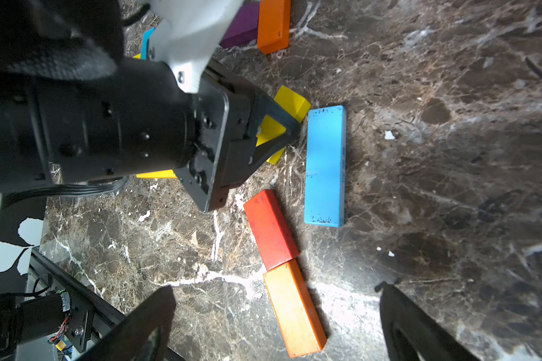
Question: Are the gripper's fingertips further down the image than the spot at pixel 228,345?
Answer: no

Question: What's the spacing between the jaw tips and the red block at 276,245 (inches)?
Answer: around 3.4 inches

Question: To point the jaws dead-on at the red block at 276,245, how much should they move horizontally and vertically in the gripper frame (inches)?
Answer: right by 0.1 inches, down by 1.7 inches

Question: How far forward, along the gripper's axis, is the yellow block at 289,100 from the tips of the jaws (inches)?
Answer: around 5.3 inches

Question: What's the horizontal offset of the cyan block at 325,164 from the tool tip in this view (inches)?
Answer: right by 1.6 inches

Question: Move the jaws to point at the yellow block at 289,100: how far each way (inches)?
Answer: right by 0.5 inches, up by 2.3 inches

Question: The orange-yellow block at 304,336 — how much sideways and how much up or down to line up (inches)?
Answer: right by 0.9 inches, down by 3.4 inches

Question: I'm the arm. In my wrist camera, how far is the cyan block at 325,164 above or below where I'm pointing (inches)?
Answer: up by 0.8 inches

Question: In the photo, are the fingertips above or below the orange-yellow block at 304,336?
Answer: above

